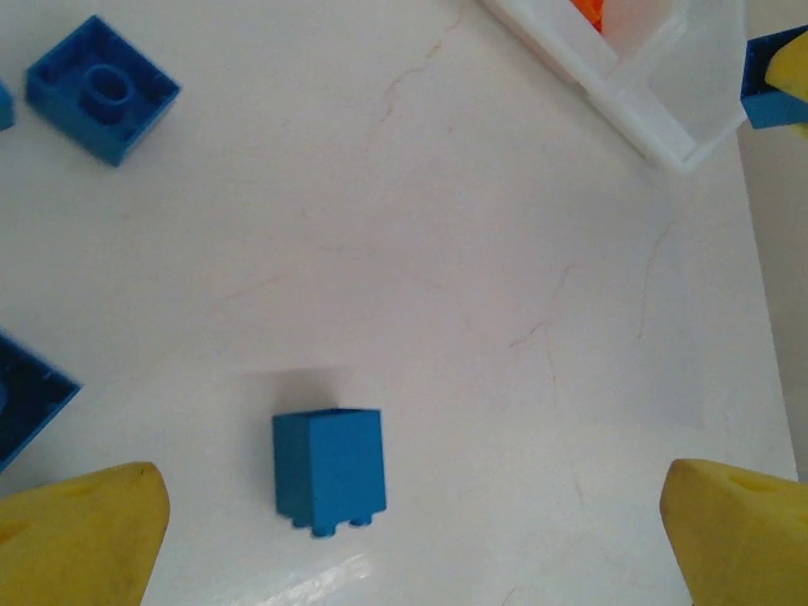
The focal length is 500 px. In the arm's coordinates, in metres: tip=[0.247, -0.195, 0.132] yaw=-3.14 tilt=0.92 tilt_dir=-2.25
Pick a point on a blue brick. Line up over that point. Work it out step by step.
Blue brick: at (34, 392)
Spot straight below the gripper: (210, 451)
Gap right in the image: about -0.057 m
Gap up in the image: about 0.019 m
Image right, in the arm's axes = (cos(yaw), sin(yaw)) = (cos(-3.14), sin(-3.14)) = (-1.000, -0.002)
Image up, in the arm's axes = (-sin(yaw), cos(yaw)) = (0.002, -1.000)
Move = gap right * image right + gap up * image up = -0.057 * (-1.000, -0.002) + 0.019 * (0.002, -1.000) = (0.057, -0.019) m
New position = tip + move = (0.247, -0.195) + (0.057, -0.019) = (0.304, -0.214) m
Distance to move = sqrt(0.057^2 + (-0.019)^2) = 0.060 m
Already lined up (within 0.02 m)? 0.060 >= 0.02, so no
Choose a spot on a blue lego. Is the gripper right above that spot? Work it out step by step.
Blue lego: at (99, 91)
Spot straight below the gripper: (210, 451)
Gap right in the image: about -0.051 m
Gap up in the image: about 0.117 m
Image right, in the arm's axes = (cos(yaw), sin(yaw)) = (cos(-3.14), sin(-3.14)) = (-1.000, -0.002)
Image up, in the arm's axes = (-sin(yaw), cos(yaw)) = (0.002, -1.000)
Move = gap right * image right + gap up * image up = -0.051 * (-1.000, -0.002) + 0.117 * (0.002, -1.000) = (0.051, -0.117) m
New position = tip + move = (0.247, -0.195) + (0.051, -0.117) = (0.298, -0.312) m
Distance to move = sqrt(0.051^2 + (-0.117)^2) = 0.128 m
Lined up (within 0.02 m)? 0.128 >= 0.02, so no
